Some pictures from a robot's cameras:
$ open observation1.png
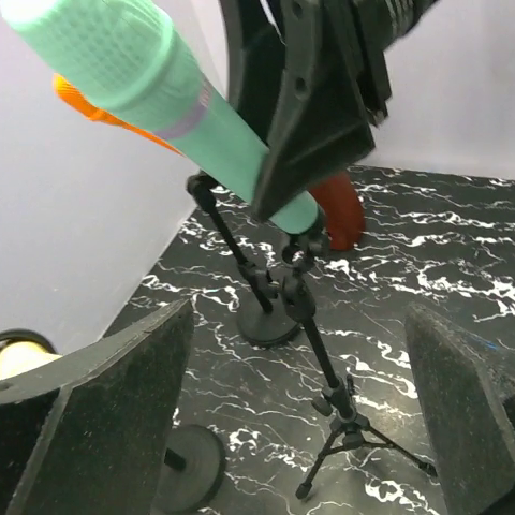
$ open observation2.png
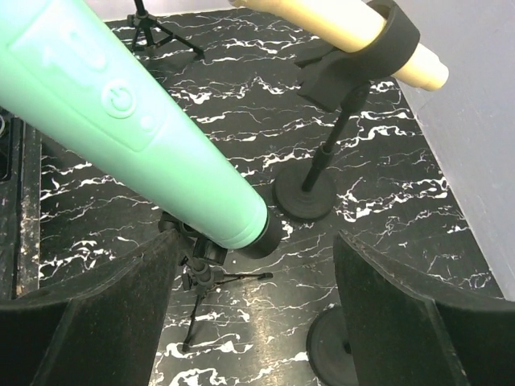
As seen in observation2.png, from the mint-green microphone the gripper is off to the right.
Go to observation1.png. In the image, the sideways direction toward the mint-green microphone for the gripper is left.
